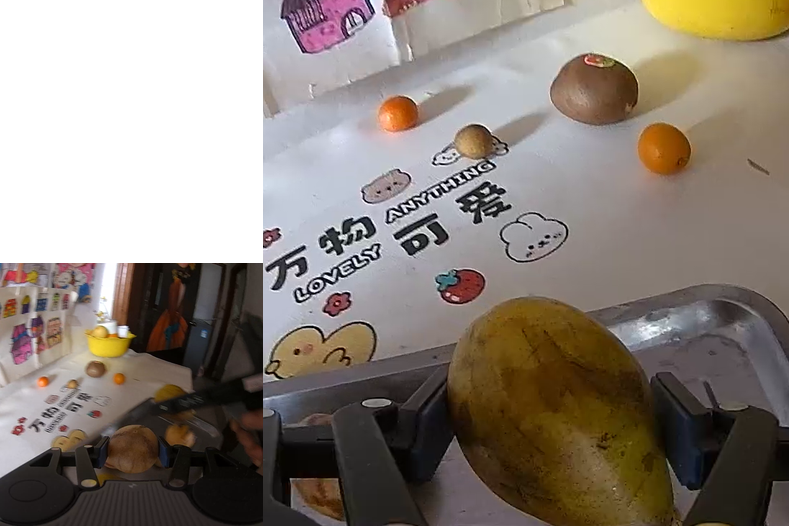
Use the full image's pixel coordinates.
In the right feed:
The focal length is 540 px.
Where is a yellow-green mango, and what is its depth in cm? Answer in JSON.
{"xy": [558, 413], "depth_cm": 10.5}
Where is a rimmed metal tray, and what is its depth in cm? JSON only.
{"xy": [702, 334], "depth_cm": 25.3}
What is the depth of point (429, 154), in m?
0.409
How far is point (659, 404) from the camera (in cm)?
11.3
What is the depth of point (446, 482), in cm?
22.1
